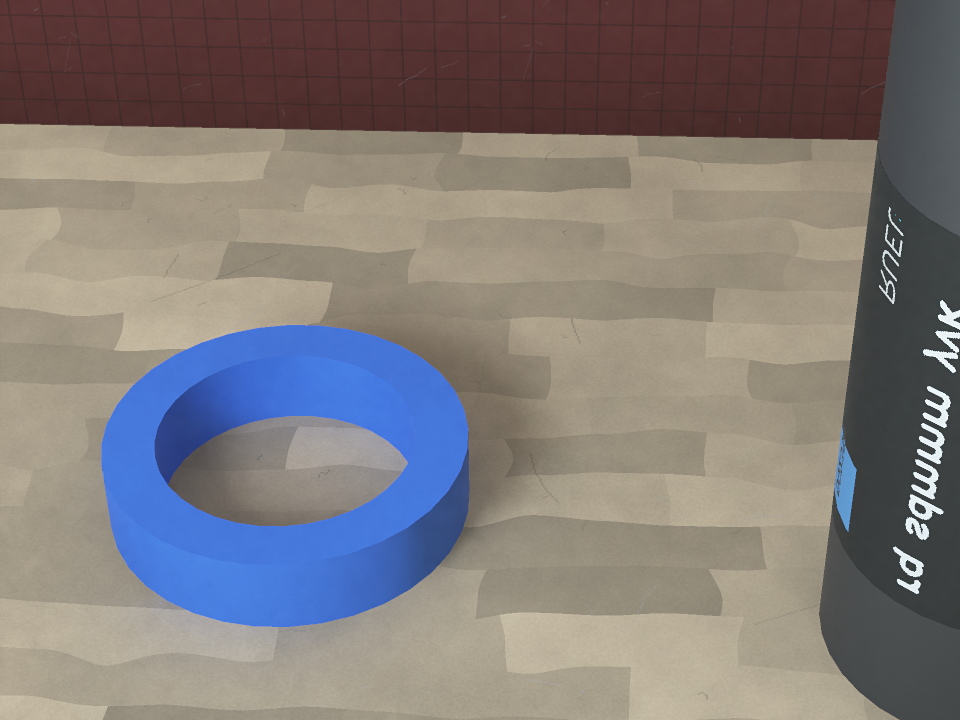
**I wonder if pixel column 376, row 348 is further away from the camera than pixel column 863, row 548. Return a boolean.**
True

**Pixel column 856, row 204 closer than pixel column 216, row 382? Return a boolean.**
False

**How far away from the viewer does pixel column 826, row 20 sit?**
105.9 centimetres.

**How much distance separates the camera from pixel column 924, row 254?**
48.6 centimetres.

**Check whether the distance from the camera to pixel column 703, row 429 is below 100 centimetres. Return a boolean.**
True

